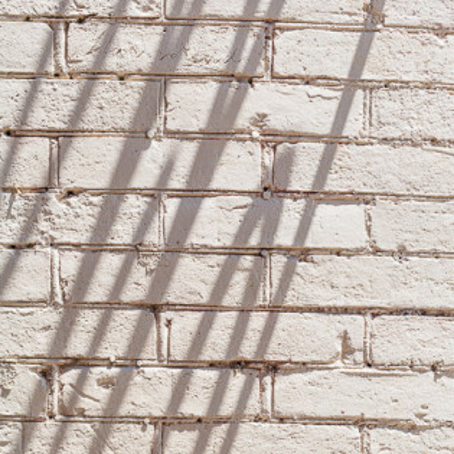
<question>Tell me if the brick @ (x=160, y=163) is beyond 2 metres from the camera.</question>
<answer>no</answer>
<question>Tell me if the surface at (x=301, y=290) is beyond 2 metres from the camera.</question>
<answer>no</answer>
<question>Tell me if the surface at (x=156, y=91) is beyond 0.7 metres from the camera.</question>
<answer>yes</answer>
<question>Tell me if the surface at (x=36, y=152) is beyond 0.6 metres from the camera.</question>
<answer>yes</answer>
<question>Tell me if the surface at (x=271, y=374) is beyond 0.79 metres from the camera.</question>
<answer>yes</answer>
